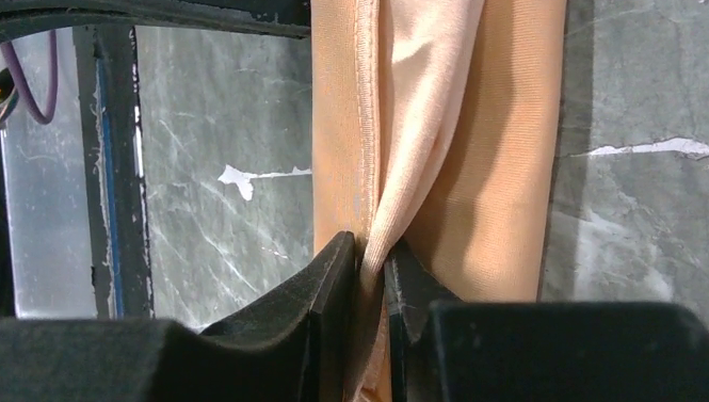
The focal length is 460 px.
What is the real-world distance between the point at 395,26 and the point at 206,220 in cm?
17.6

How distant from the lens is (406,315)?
0.08 m

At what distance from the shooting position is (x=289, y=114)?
20.0 centimetres

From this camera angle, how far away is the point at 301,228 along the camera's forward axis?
7.89 inches

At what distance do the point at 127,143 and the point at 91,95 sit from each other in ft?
0.24

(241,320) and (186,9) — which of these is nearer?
(241,320)

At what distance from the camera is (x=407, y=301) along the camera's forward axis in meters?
0.09

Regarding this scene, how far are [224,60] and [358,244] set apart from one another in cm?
14.5

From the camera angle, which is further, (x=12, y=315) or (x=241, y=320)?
(x=12, y=315)

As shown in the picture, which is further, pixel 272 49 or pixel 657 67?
pixel 272 49

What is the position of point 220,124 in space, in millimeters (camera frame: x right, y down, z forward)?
(-69, -40, 244)

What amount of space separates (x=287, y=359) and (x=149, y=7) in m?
0.11

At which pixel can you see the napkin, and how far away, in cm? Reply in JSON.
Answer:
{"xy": [492, 146], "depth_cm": 11.9}

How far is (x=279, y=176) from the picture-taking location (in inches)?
8.22

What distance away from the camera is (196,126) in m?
0.26

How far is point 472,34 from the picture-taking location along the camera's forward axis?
11.7 cm

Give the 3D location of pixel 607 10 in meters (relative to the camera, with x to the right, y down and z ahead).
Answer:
(0.061, -0.046, 0.105)

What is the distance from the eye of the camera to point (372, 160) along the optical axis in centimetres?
13.5
